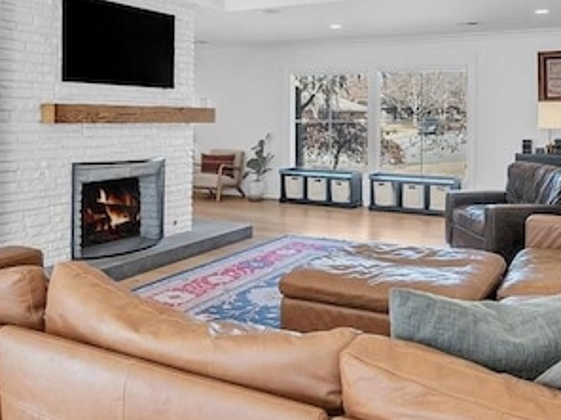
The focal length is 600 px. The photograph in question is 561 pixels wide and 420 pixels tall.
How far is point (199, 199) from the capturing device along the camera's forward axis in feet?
28.8

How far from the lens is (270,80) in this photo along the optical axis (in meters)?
8.76

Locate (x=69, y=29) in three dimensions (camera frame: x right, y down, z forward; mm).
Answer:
(-1591, -1380, 4530)

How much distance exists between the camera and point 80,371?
148 centimetres

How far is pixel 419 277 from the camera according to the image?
3.04 meters

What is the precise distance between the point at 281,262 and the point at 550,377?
4.01 m

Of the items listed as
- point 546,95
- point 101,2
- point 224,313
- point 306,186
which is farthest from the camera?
point 306,186

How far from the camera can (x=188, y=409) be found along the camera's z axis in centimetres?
131

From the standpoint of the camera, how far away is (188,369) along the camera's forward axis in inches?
55.2

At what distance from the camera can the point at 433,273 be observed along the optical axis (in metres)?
3.10

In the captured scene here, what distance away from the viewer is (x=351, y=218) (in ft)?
24.0

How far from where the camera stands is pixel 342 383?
1.24 meters

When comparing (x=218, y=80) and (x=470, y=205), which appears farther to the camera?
(x=218, y=80)

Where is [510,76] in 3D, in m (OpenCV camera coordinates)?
(2.79, -1.62, 6.95)

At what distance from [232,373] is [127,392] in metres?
0.24

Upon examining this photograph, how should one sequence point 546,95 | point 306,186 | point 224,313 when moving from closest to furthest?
point 224,313, point 546,95, point 306,186

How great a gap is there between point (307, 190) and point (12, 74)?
4.71 metres

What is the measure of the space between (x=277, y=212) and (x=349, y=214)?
2.99 feet

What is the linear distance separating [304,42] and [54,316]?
23.3 feet

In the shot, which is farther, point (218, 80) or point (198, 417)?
point (218, 80)

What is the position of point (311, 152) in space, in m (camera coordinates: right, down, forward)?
(0.47, -0.86, 8.67)

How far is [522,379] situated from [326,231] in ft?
17.2

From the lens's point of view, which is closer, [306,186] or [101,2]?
[101,2]
